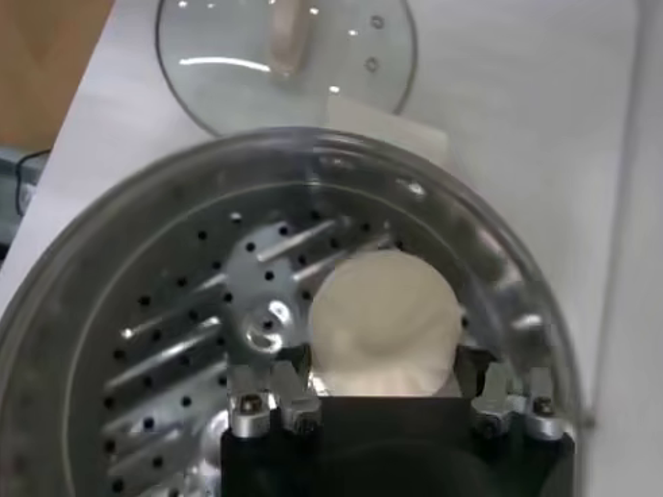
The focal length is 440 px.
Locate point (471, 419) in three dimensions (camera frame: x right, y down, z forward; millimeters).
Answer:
(47, 58, 145)

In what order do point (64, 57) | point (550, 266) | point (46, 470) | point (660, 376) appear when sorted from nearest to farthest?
point (46, 470) → point (660, 376) → point (550, 266) → point (64, 57)

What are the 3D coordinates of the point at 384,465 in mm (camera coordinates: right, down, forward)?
(15, 62, 125)

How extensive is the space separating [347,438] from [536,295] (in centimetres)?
14.6

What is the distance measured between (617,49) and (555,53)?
0.09 m

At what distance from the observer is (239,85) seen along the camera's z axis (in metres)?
0.48

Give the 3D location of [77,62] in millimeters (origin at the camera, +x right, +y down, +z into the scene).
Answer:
(-692, -508, 1253)

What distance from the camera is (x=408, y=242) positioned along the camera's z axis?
301 mm

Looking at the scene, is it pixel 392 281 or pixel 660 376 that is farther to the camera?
pixel 660 376

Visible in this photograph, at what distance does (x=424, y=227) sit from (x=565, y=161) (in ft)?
0.98

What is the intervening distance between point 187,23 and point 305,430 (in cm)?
48.2

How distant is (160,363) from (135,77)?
0.33 meters

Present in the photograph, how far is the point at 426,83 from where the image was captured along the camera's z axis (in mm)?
496

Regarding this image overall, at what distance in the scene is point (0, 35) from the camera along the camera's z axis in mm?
1258

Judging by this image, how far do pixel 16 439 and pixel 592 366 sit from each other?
488 mm

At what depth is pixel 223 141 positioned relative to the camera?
0.24 metres

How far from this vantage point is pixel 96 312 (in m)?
0.28

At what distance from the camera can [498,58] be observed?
1.672 ft

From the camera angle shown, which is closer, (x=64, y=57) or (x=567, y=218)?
(x=567, y=218)

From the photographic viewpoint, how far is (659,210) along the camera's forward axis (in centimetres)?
43.1

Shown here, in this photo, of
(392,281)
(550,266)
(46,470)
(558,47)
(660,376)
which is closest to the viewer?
(392,281)

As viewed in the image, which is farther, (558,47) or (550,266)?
(558,47)

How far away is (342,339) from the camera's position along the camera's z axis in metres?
0.22
